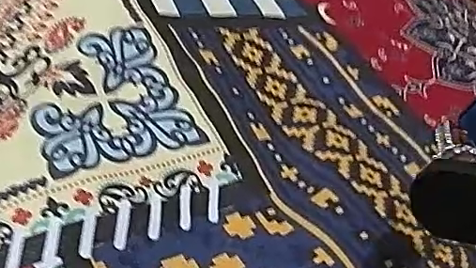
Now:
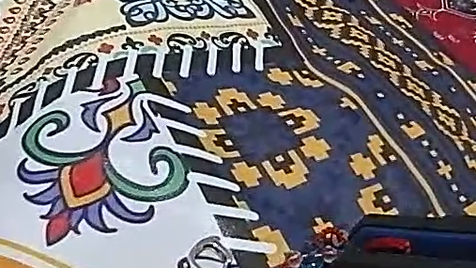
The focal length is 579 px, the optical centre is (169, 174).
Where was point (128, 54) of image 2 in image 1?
[48, 225]
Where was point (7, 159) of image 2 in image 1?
out of view
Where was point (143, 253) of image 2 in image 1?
out of view
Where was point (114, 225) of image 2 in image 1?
out of view
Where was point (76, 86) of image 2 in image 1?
out of view
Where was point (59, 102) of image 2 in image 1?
out of view
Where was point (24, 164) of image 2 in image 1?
out of view
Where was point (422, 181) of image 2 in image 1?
out of view
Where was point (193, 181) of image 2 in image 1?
out of view
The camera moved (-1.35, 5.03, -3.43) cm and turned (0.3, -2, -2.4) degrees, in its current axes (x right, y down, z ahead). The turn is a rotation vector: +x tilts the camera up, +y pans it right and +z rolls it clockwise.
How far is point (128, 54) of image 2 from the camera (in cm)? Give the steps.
Same point in image 1: (48, 225)
Lens distortion: small
With the camera's turn undone = (48, 225) rotated by (-0.3, 2, 2.4) degrees = (67, 223)
Disparity in y = 223 - 54 = 169 px
Pixels from centre = 223 - 174 = 49 px
Depth = (focal length · move down - pixels from centre · move ahead) / disparity = (579 · 5.03 - 49 · (-3.43)) / 169 = (2912.37 - (-168.07)) / 169 = 3080.44 / 169 = 18.2 cm
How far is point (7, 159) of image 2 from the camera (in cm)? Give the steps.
Same point in image 1: out of view, so can't triangulate
Estimated depth ≈ 16.0 cm
